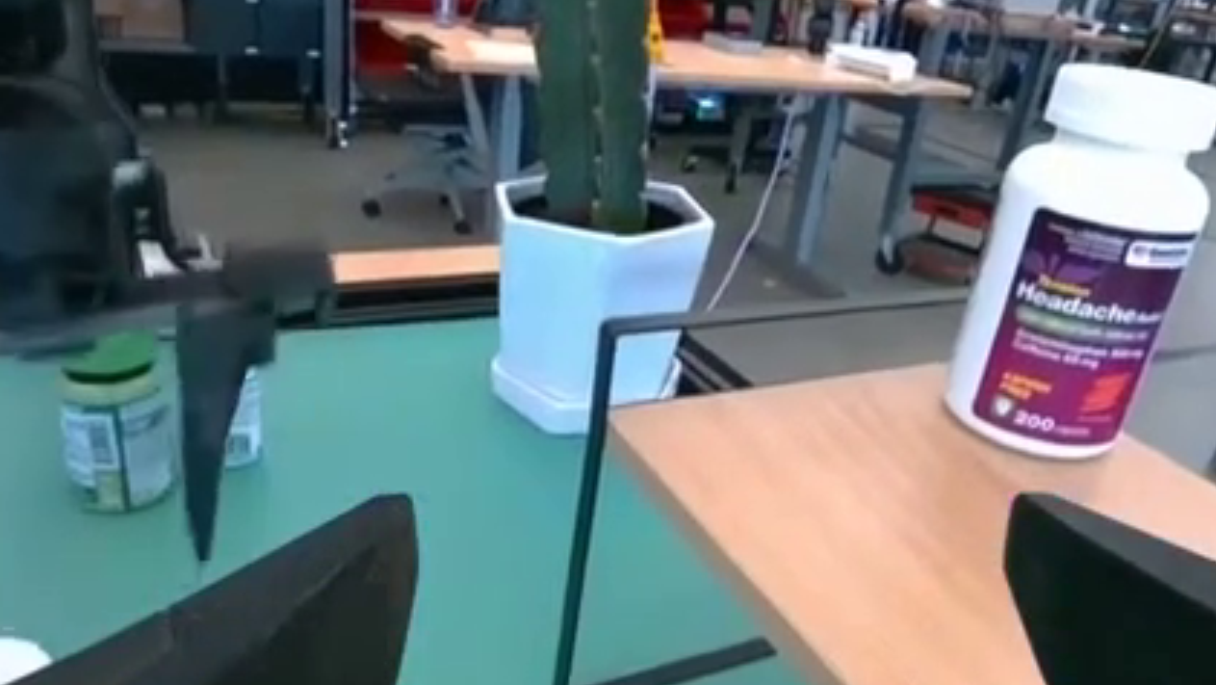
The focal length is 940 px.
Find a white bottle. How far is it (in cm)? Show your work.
Location: (1099, 218)
Edge pixels: (1031, 451), (1141, 74)
Span in pixels = sqrt((1141 - 1031)^2 + (451 - 74)^2) = 393 px
Actual span: about 12.9 cm
Distance from the camera = focal length * actual span / span in pixels = 940 * 12.9 / 393 = 30.9 cm
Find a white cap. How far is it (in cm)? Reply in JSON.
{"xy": [1139, 108], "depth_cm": 28.8}
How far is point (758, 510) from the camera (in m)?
0.28
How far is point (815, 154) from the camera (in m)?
3.36
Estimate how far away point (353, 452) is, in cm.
54.0
